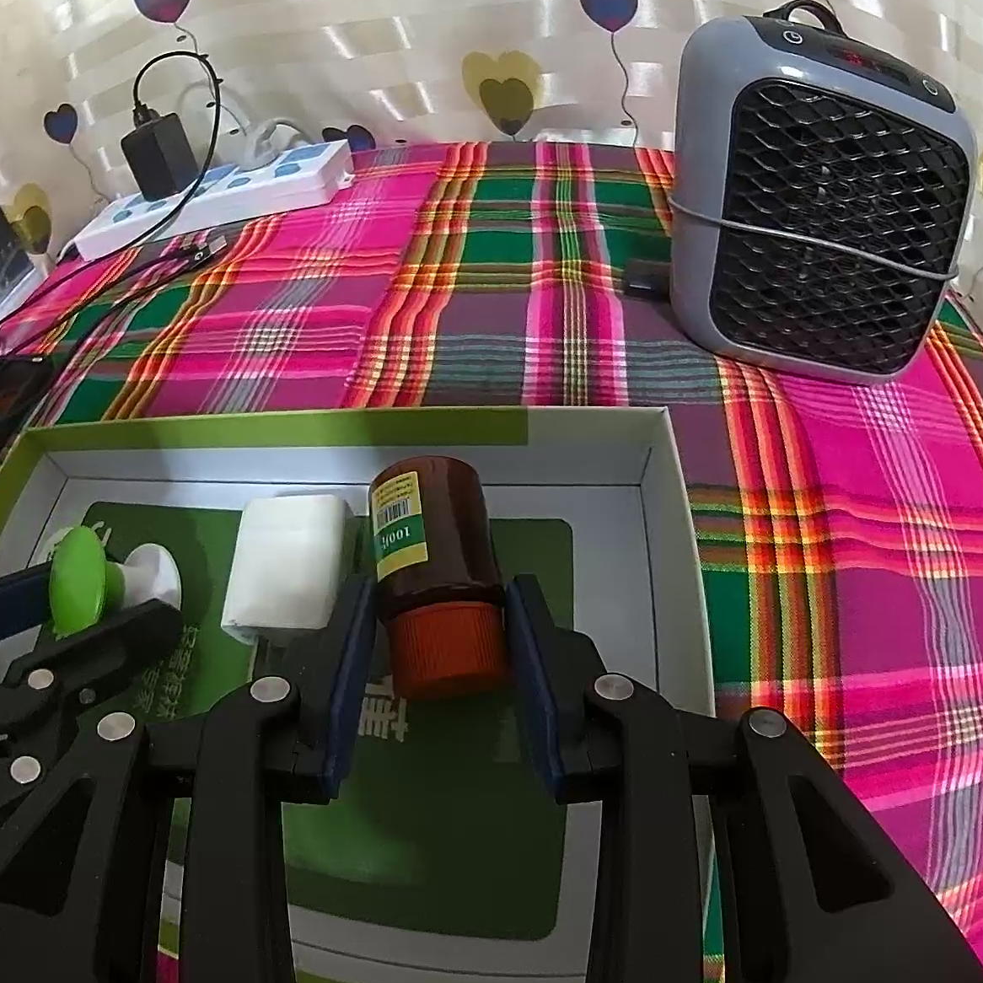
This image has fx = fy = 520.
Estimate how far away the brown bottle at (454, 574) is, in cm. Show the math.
Actual size ≈ 2.7 cm
Endpoints: (378, 581), (497, 571)
Size in the image = √((497 - 378)² + (581 - 571)²) = 119 px
Distance = focal length × actual size / size in the image = 520 × 2.7 / 119 = 11.8 cm
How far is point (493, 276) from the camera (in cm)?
23.3
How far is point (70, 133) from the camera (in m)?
0.353
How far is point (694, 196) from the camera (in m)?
0.137
